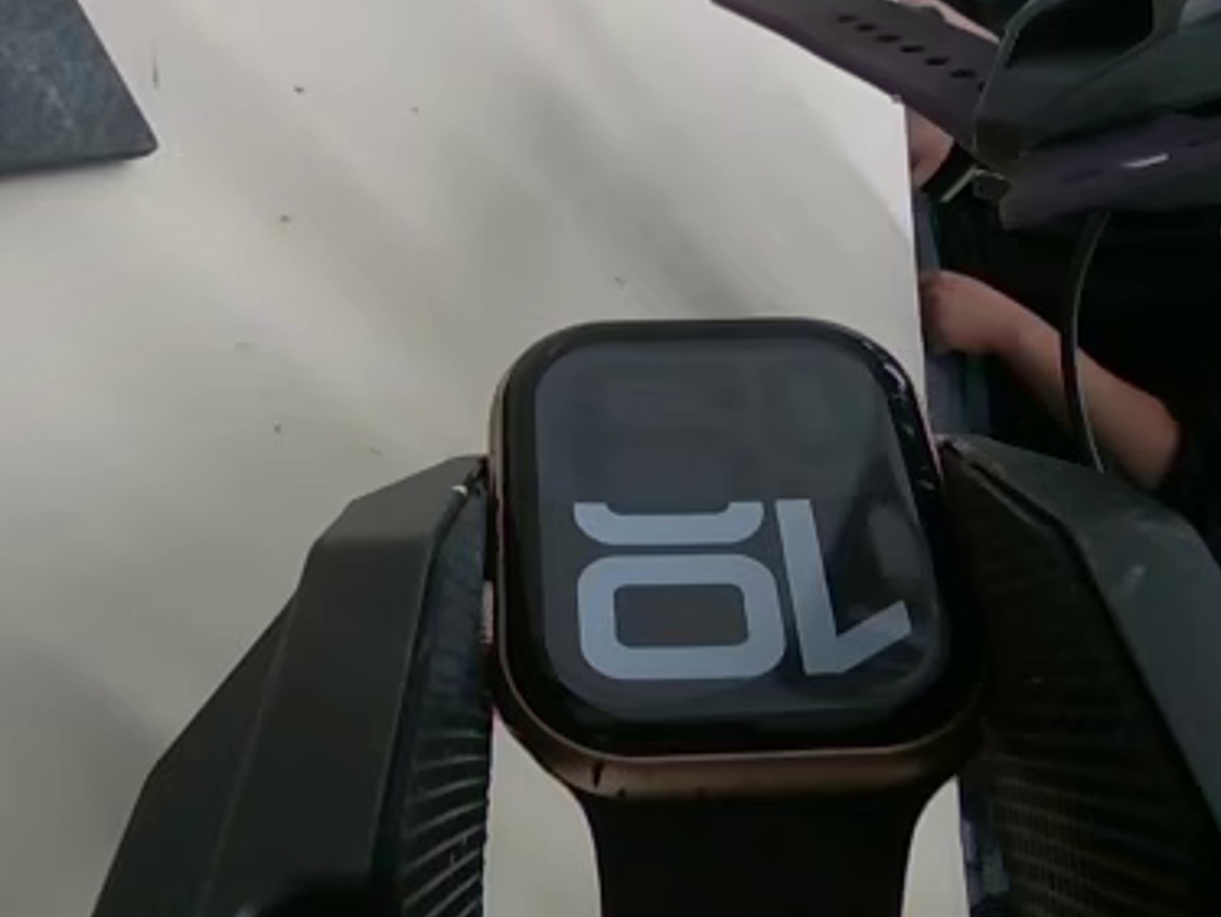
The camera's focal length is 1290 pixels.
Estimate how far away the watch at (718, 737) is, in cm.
8.1
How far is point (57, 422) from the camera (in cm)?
15.0
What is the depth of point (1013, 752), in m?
0.08
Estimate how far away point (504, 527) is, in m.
0.09
